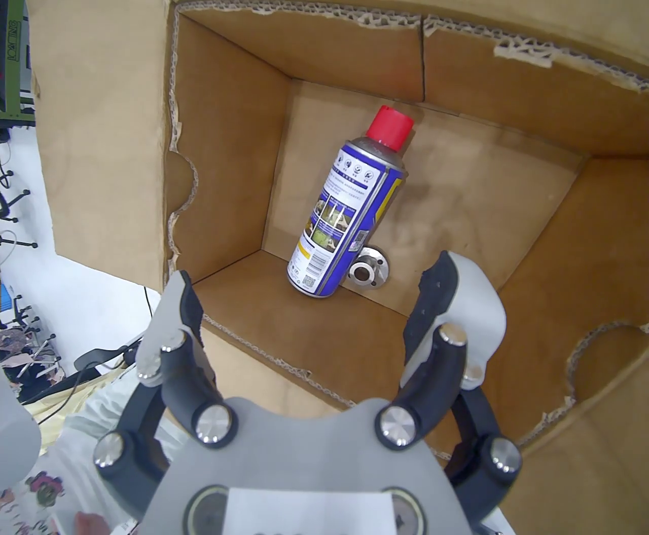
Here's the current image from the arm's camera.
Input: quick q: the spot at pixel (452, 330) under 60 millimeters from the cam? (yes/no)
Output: no
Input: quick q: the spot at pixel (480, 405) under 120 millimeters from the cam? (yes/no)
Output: yes
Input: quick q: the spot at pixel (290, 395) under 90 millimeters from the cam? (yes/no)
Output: no
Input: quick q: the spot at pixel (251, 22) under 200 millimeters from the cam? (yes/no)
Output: yes
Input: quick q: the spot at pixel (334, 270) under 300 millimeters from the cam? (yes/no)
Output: yes
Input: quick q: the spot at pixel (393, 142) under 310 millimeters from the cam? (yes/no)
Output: yes
